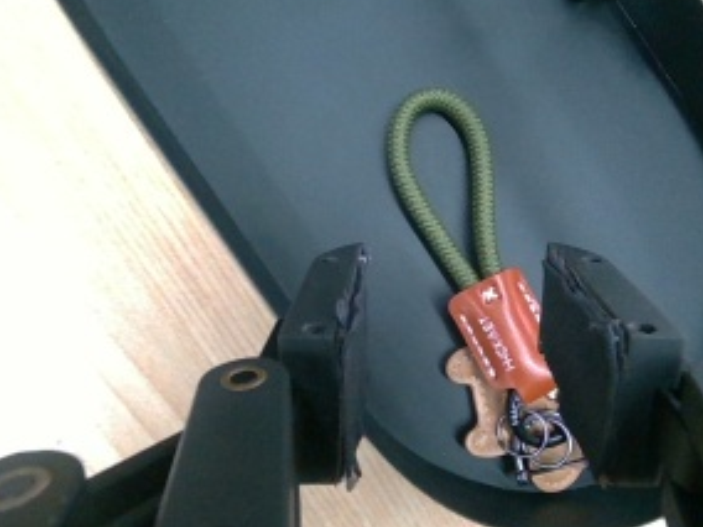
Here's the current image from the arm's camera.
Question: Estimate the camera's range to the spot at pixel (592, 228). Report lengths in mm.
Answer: 176

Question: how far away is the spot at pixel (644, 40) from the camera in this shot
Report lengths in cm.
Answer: 17.4

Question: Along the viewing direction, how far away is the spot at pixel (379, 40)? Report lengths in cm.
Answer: 17.9

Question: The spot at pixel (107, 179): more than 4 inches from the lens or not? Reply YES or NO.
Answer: YES

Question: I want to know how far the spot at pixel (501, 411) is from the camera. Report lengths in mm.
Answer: 170

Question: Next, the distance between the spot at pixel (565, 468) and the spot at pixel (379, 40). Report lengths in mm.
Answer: 154

